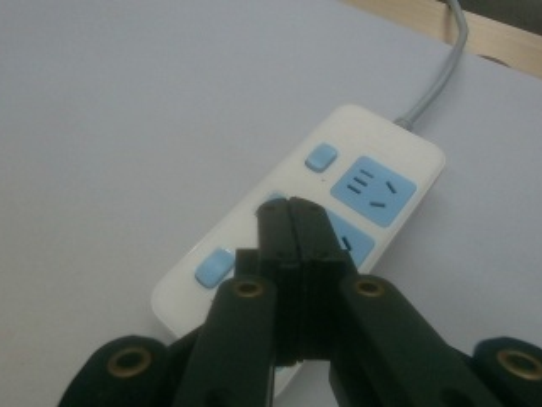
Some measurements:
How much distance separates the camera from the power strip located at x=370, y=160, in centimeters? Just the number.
20.3
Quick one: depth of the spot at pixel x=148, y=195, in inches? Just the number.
8.7
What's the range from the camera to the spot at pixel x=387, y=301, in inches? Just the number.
2.7
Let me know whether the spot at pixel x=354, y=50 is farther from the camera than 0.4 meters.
no
